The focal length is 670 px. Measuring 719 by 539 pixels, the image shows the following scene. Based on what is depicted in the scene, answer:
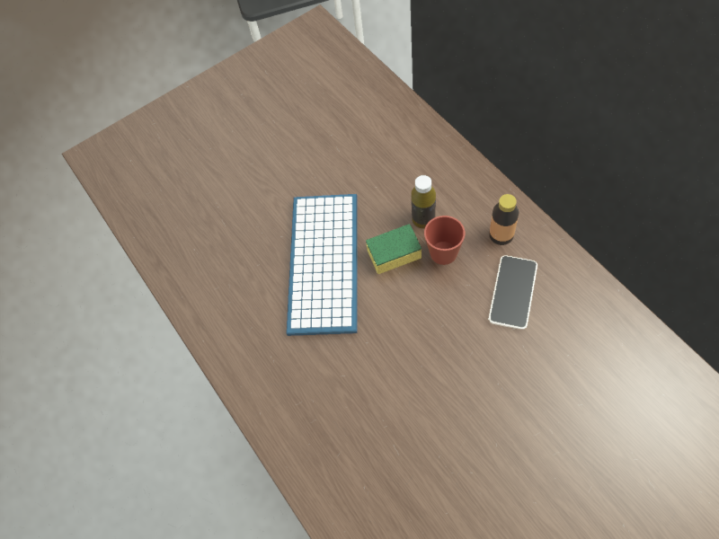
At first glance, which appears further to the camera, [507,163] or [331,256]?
[507,163]

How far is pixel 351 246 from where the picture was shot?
1302mm

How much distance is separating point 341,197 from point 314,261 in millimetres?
155

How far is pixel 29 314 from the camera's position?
238.7 centimetres

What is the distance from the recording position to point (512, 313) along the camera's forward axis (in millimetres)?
1213

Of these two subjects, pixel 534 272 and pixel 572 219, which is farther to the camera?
pixel 572 219

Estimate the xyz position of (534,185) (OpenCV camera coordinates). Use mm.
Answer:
(487, -234, 1870)

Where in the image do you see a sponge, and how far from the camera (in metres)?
[394,249], 1.261 metres

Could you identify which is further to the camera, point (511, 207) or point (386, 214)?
point (386, 214)

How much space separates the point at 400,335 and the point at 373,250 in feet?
0.56

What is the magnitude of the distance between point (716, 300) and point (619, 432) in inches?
22.40

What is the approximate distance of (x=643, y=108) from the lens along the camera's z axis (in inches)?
52.72

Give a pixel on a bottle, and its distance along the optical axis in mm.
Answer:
[422,201], 1243 mm

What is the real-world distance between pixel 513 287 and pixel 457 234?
5.54 inches

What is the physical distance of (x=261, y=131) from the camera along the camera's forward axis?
147.5 cm

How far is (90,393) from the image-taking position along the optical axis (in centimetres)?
222.7

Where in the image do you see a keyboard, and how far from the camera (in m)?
[323, 266], 1.284 m

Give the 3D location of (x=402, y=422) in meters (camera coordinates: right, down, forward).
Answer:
(0.073, 0.262, 1.147)

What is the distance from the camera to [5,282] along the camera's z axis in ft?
8.07

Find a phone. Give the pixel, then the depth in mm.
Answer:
(513, 292), 1232 mm

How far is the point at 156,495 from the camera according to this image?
205.1 cm
